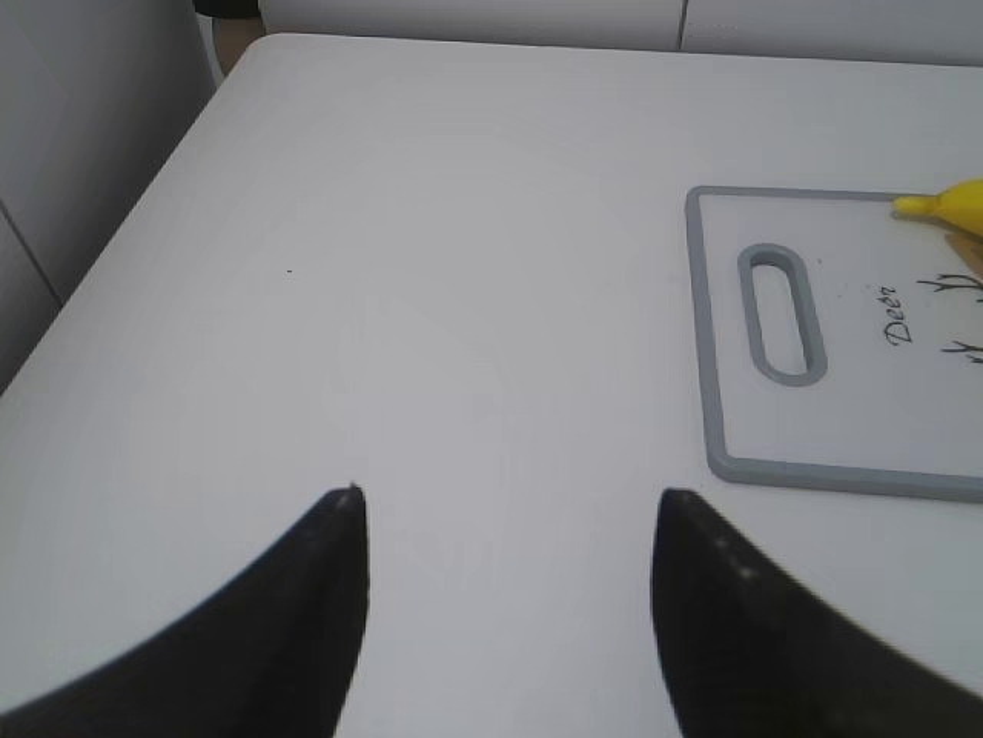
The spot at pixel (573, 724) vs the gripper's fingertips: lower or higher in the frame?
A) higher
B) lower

B) lower

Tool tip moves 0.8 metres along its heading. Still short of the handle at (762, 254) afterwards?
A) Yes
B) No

B) No

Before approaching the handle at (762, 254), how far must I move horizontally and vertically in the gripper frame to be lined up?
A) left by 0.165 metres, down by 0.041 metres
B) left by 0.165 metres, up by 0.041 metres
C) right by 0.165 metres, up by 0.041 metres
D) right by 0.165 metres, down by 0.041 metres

D) right by 0.165 metres, down by 0.041 metres

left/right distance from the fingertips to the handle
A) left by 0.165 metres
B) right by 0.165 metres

B) right by 0.165 metres

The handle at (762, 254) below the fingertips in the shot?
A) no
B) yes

A) no

